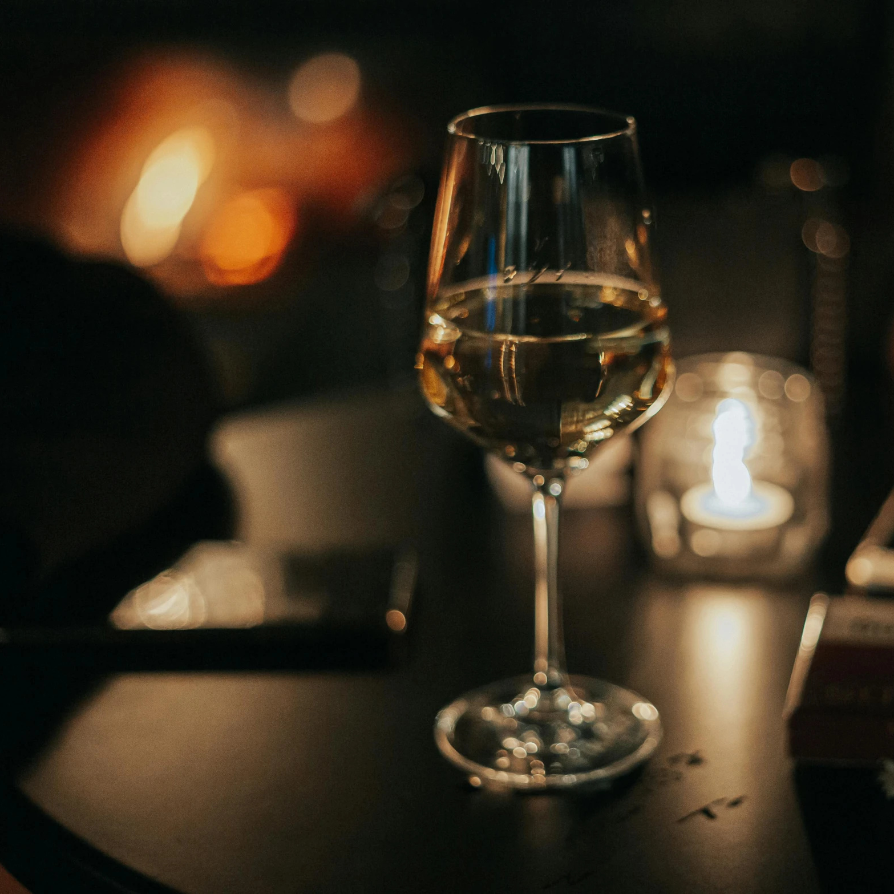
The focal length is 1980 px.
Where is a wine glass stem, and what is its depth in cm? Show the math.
Position in the image: (547, 585)
Edges: (541, 474), (549, 687)
Span in pixels = sqrt((549 - 541)^2 + (687 - 474)^2) = 213 px
Physical span ≈ 6.9 cm
Distance from the camera = focal length * physical span / span in pixels = 1980 * 6.9 / 213 = 64.1 cm
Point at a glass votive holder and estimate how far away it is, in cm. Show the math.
Position in the image: (735, 470)
Edges: (716, 575), (756, 355)
Span in pixels = sqrt((756 - 716)^2 + (575 - 355)^2) = 224 px
Physical span ≈ 8.9 cm
Distance from the camera = focal length * physical span / span in pixels = 1980 * 8.9 / 224 = 78.7 cm
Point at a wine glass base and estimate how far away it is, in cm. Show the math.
Position in the image: (547, 733)
Edges: (437, 736), (659, 731)
Span in pixels = sqrt((659 - 437)^2 + (736 - 731)^2) = 222 px
Physical span ≈ 7.2 cm
Distance from the camera = focal length * physical span / span in pixels = 1980 * 7.2 / 222 = 64.2 cm
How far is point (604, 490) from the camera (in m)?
0.840
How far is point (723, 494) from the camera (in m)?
0.798
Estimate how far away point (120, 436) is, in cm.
76.3
